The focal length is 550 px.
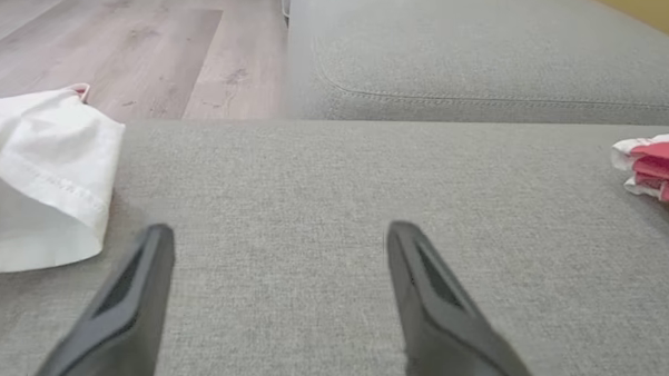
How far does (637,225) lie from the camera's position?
0.969 ft

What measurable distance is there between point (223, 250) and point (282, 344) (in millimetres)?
63

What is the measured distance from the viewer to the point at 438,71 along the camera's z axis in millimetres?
631

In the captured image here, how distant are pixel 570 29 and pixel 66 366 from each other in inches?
31.85

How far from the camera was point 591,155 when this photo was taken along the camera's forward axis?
375 mm

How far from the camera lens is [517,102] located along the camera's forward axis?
2.033 feet

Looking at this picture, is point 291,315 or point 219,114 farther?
point 219,114

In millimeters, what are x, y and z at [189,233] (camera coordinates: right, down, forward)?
(-72, 22, 264)

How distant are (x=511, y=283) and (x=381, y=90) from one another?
0.40 meters

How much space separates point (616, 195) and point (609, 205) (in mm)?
15

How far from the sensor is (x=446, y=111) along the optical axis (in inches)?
24.22

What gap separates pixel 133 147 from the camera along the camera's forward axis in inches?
13.72

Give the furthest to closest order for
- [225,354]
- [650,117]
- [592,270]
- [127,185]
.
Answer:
1. [650,117]
2. [127,185]
3. [592,270]
4. [225,354]

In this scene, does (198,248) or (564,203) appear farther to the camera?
(564,203)

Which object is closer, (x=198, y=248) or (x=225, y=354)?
(x=225, y=354)

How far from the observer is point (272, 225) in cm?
27.4

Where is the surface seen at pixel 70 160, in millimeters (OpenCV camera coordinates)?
(-121, -13, 238)

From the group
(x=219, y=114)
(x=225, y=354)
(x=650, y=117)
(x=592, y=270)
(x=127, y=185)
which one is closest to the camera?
(x=225, y=354)

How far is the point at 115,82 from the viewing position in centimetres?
148.9

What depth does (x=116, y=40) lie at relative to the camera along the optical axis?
1.82 m

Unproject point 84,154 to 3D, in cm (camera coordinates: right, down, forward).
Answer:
(-11.7, -1.6, 24.5)

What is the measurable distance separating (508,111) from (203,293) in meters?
0.48

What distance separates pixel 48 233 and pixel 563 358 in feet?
0.70
